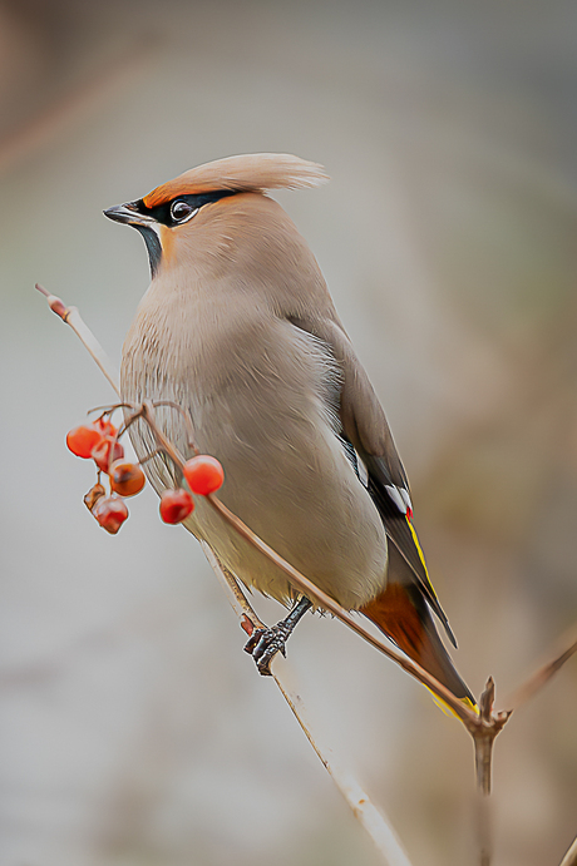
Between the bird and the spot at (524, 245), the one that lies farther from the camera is the spot at (524, 245).
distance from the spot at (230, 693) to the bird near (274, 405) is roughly 4.9 in
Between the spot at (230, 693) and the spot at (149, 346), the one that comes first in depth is the spot at (149, 346).
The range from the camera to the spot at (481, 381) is 16.3 in.
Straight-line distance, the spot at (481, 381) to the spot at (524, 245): 2.3 in.
